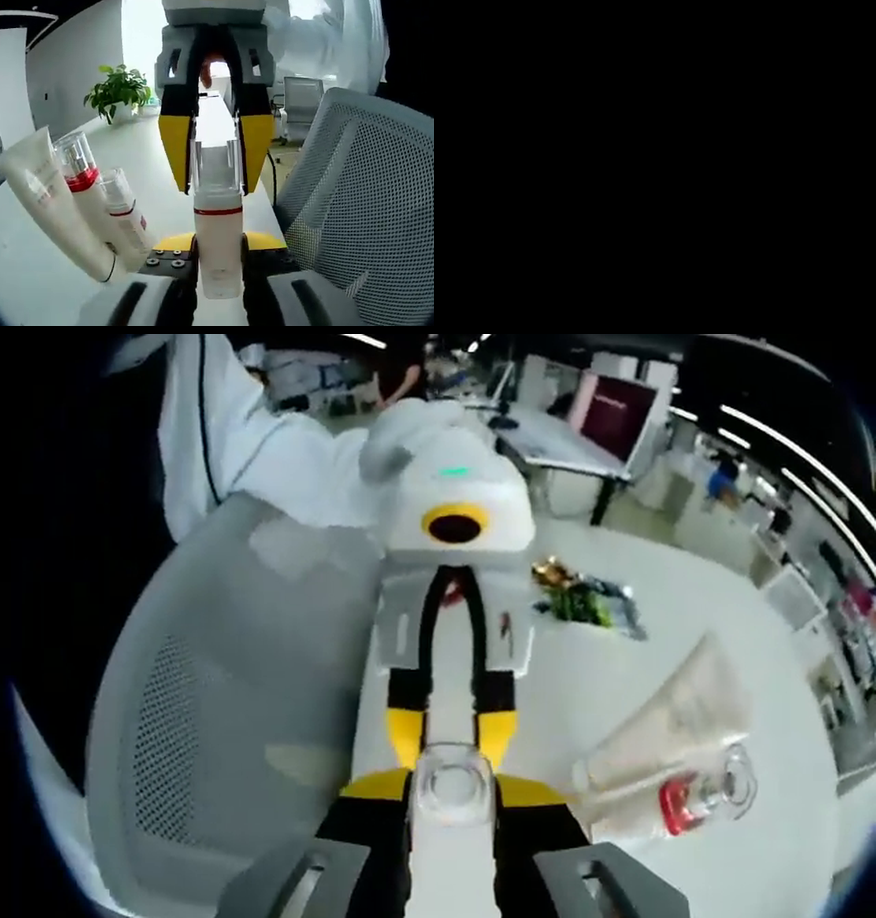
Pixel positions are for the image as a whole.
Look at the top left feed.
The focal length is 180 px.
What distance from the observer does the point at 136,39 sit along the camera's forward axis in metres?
1.851

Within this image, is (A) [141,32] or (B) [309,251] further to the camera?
(A) [141,32]

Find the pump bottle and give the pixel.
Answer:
(217,227)

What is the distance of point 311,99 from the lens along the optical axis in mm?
1451

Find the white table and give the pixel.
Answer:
(24,286)

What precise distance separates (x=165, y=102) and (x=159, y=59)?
0.037 metres

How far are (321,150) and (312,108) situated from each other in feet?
5.220

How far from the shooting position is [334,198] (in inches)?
6.72

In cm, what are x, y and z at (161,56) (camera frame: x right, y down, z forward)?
(-4.0, -7.6, 10.5)

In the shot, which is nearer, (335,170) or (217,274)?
(217,274)

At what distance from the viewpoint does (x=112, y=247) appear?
0.537 feet

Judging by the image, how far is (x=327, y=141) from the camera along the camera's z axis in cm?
18.3

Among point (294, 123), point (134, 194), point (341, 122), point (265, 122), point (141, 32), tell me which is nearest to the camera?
point (265, 122)

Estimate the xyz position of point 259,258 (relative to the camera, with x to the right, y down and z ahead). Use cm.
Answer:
(2.1, 4.7, 7.5)

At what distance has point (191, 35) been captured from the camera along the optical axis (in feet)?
0.346

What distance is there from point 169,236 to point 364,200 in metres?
0.245

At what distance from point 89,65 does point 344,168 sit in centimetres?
307.6

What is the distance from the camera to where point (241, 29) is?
10.4cm

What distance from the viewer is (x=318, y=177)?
19.5 centimetres
